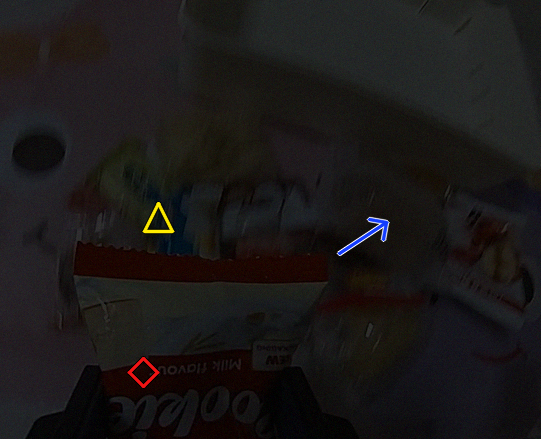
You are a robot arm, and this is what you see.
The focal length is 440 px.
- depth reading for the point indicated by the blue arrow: 11.6 inches.
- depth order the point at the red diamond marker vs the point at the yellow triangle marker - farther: The point at the yellow triangle marker.
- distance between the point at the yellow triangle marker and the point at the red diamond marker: 7.3 inches.
